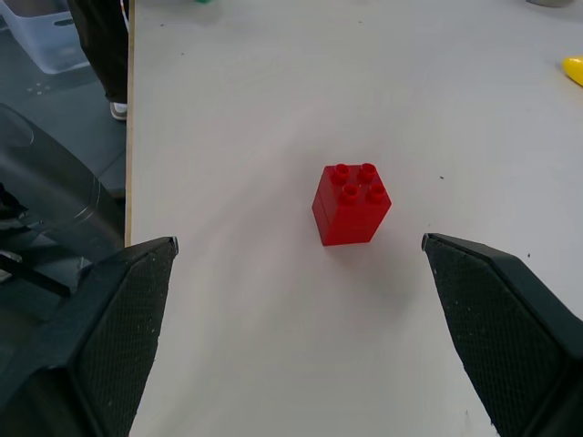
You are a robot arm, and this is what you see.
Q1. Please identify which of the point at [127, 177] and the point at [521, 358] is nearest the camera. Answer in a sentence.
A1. Of the point at [127, 177] and the point at [521, 358], the one in front from the camera's view is the point at [521, 358].

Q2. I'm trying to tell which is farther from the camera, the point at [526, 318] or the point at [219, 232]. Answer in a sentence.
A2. Of the point at [526, 318] and the point at [219, 232], the one sitting further away is the point at [219, 232].

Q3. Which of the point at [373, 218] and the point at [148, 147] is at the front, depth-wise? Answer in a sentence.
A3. Looking at the point at [373, 218] and the point at [148, 147], the camera sits closer to the point at [373, 218].

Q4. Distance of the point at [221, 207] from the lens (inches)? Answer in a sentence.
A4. The depth at the point at [221, 207] is 9.0 inches.

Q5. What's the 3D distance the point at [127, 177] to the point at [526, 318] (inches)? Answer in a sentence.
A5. Going straight from the point at [127, 177] to the point at [526, 318] covers 9.0 inches.

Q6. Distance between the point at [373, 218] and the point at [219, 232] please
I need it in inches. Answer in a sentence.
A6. The straight-line distance between the point at [373, 218] and the point at [219, 232] is 3.6 inches.

